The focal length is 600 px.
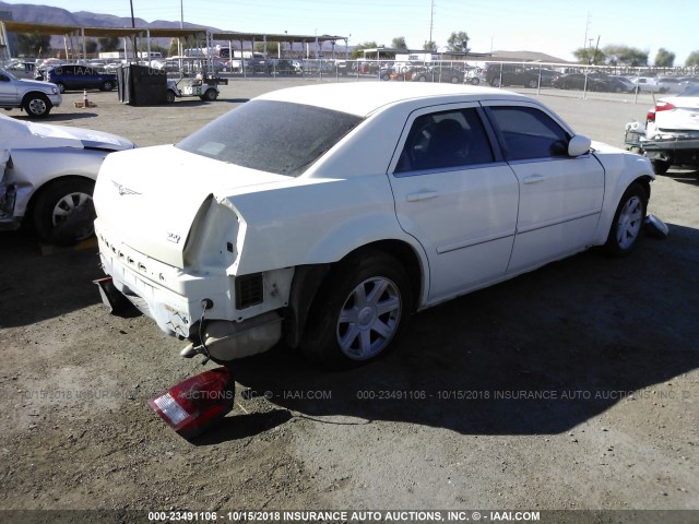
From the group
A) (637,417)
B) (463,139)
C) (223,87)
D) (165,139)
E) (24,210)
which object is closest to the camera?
(637,417)

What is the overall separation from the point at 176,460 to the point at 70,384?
1084mm

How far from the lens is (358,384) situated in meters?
3.67

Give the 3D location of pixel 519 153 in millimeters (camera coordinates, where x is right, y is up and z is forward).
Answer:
(1289, 825, 4539)

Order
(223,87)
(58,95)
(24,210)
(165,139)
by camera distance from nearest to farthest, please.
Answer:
(24,210) → (165,139) → (58,95) → (223,87)

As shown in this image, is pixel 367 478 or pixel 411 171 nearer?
pixel 367 478

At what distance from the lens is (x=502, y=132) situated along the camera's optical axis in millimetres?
4453

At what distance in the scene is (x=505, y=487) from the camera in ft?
9.36

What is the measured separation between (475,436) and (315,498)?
3.22 feet

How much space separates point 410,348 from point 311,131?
5.29 ft

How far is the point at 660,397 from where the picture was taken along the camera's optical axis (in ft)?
11.9

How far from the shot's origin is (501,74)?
32969 millimetres

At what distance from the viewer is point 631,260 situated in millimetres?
5945

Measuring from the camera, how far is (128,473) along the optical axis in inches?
114

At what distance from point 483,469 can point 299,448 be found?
934 mm

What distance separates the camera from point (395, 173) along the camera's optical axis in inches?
147

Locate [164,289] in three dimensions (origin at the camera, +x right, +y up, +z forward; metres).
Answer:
(-1.01, -0.15, 3.27)

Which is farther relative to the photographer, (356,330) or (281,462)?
(356,330)

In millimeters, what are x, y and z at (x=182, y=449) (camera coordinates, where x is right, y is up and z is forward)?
(-859, -966, 3084)

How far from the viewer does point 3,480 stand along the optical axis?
111 inches

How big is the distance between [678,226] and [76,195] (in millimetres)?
6805

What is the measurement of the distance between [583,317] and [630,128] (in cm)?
702
